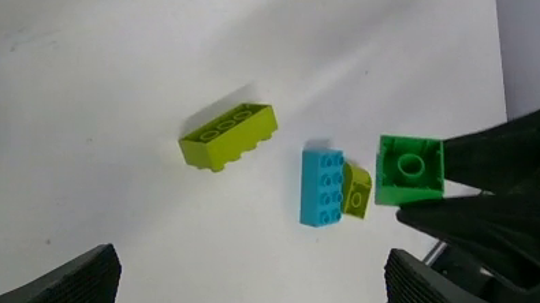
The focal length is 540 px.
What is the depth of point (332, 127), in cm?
46.6
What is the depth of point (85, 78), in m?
0.305
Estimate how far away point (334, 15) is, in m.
0.443
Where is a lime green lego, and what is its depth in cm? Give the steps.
Position in the image: (231, 134)
Endpoints: (188, 162), (273, 112)
Size in pixels = sqrt((273 - 188)**2 + (162 - 112)**2) = 99 px
Real size ~ 6.8 cm
Distance from the camera = focal length * real size / size in pixels = 540 * 6.8 / 99 = 37.1 cm
